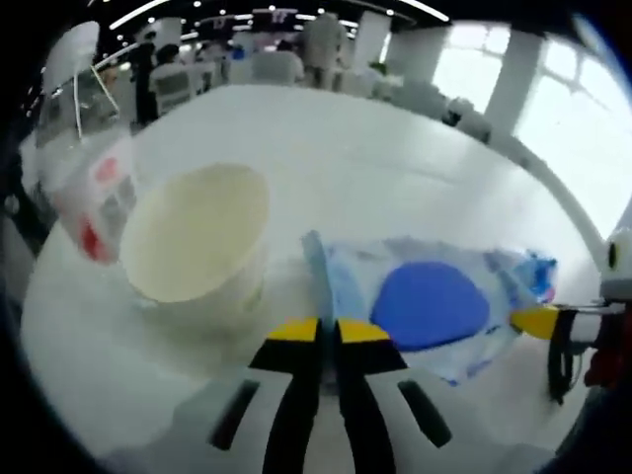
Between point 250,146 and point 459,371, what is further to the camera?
point 250,146

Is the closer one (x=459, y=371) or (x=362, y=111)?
(x=459, y=371)

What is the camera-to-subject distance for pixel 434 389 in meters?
0.047

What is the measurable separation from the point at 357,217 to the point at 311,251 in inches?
2.74

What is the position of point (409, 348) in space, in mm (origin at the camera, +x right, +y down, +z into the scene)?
(57, 77, 116)

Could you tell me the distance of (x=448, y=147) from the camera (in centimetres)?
52.4

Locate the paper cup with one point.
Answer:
(197, 242)

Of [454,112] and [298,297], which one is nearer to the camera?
[298,297]

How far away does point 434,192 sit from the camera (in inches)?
11.61

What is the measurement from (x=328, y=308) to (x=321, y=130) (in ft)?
1.130

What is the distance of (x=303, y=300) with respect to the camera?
0.146 m

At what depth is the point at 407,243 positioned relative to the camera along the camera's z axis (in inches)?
7.69

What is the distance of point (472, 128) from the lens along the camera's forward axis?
1390mm

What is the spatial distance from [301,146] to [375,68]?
3283 millimetres

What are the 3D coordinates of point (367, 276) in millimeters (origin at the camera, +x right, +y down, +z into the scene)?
(32, 32, 151)

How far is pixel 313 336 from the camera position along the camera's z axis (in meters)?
0.094

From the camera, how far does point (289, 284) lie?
0.153m

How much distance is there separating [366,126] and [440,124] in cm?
61.2
